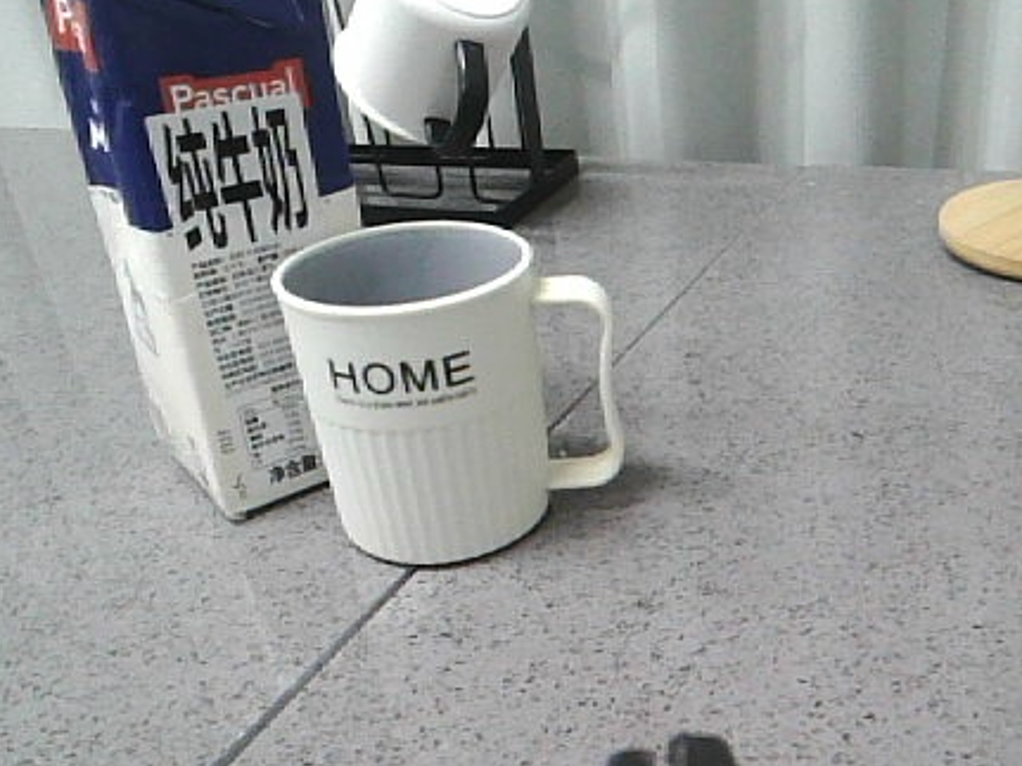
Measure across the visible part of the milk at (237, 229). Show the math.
Physical span ≈ 8.6 cm
Edge pixels: (111, 251), (358, 209)
Span in the image = √((358 - 111)² + (251 - 209)²) = 251 px
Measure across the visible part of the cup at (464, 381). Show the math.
Physical span ≈ 11.4 cm
Edge pixels: (419, 224), (511, 541)
Span in the image = √((511 - 419)² + (541 - 224)²) = 330 px
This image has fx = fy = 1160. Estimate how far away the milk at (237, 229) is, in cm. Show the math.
Distance = focal length × physical span / span in the image = 1160 × 8.6 / 251 = 39.7 cm
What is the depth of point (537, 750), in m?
0.313
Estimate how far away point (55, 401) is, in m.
0.542
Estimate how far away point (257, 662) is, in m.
0.355
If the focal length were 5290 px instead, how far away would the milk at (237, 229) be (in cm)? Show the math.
Distance = focal length × physical span / span in the image = 5290 × 8.6 / 251 = 181.3 cm
